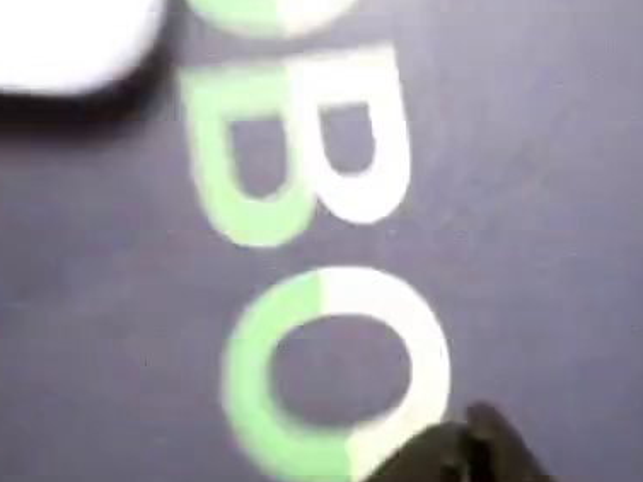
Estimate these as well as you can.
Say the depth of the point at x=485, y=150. 12 cm
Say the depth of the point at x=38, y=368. 13 cm
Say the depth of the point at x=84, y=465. 13 cm
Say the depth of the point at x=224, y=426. 13 cm
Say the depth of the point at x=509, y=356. 12 cm
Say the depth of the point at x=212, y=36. 13 cm
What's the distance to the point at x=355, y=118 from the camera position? 13 cm
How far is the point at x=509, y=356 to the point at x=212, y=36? 9 cm
